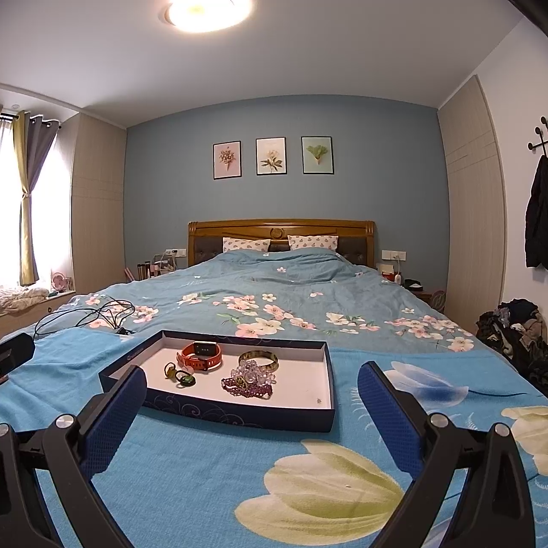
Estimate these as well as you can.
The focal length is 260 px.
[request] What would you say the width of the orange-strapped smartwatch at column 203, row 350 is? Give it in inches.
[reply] 2.8 inches.
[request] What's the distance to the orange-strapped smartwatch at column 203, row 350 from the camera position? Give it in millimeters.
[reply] 433 millimeters.
